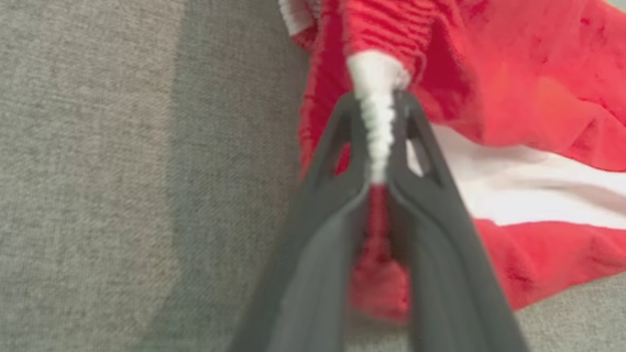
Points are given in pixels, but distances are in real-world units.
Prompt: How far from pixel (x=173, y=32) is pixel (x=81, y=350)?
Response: 8.3 centimeters

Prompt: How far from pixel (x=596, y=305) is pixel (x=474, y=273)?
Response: 16.8 centimeters

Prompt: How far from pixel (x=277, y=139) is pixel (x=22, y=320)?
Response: 7.4 centimeters

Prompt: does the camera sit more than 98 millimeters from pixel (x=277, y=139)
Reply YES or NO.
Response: YES

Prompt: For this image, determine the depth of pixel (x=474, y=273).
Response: 6.9 centimeters

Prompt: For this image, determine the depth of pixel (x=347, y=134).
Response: 9.0 centimeters

